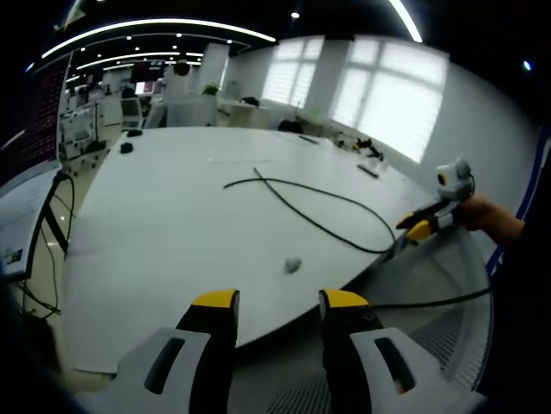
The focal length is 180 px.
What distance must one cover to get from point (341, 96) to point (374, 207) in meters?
2.579

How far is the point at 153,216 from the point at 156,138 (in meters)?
0.636

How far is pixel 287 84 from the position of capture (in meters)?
3.182

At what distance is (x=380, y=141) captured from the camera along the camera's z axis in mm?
2158

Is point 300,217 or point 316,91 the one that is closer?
point 300,217

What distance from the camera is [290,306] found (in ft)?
0.879

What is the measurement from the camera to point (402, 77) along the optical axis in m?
1.593

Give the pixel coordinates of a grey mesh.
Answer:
[448, 337]

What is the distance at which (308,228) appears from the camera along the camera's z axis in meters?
0.452

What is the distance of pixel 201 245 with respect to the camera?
1.062 feet

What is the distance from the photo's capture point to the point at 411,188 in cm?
123.9

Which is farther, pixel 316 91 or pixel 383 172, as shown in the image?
pixel 316 91

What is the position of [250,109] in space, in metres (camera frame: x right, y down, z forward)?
(-0.582, -2.089, 3.423)

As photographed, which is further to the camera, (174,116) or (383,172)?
(383,172)

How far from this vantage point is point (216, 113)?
4.393 ft

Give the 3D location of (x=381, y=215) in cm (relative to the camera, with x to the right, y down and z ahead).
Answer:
(40.7, 2.8, 63.6)

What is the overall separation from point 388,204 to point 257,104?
3.449 meters

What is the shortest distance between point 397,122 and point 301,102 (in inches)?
72.61
